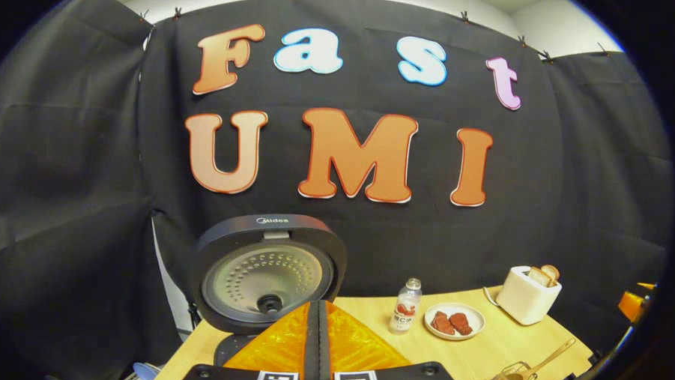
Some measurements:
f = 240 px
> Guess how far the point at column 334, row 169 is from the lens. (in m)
0.747 metres
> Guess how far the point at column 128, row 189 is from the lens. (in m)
0.635 metres
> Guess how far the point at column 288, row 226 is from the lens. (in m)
0.259 metres
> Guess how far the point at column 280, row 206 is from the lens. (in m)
0.761 metres
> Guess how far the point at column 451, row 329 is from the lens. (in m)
0.526 metres
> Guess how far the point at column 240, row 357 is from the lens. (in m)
0.076 metres
